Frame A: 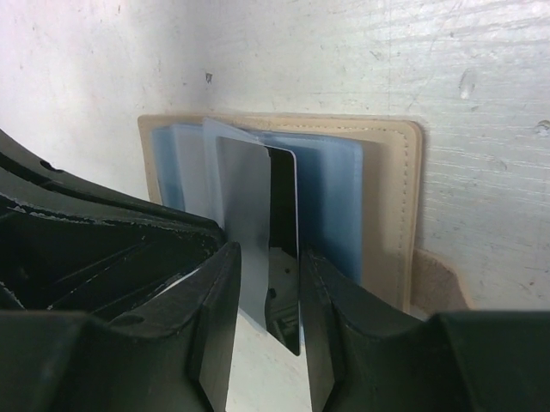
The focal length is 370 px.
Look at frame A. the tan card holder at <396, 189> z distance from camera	11.9 cm.
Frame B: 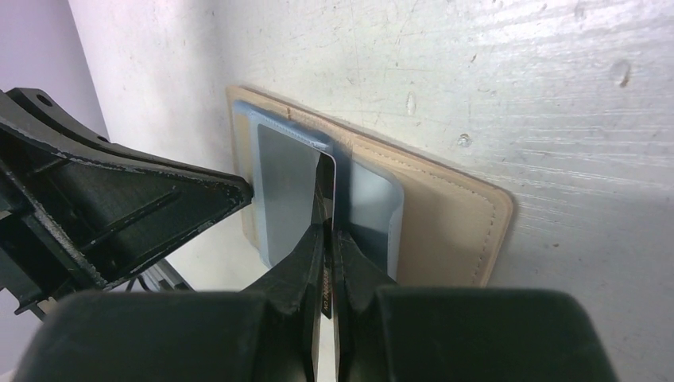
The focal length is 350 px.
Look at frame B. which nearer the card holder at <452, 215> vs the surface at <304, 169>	The card holder at <452, 215>.
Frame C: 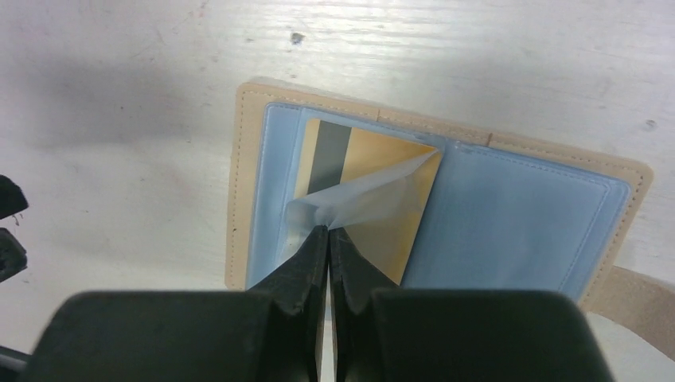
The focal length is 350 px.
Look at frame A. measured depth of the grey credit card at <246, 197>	16.1 cm.
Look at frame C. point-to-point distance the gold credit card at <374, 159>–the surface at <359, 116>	1.8 cm.
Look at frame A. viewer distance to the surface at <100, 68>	24.5 cm.
